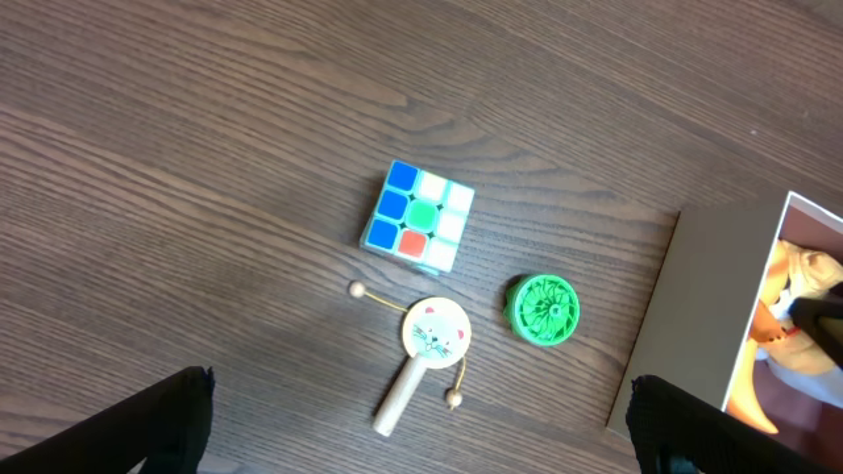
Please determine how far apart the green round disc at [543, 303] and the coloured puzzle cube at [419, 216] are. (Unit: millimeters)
117

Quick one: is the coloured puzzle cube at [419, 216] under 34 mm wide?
No.

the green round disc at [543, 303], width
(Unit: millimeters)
54

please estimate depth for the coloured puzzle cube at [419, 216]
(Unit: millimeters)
263

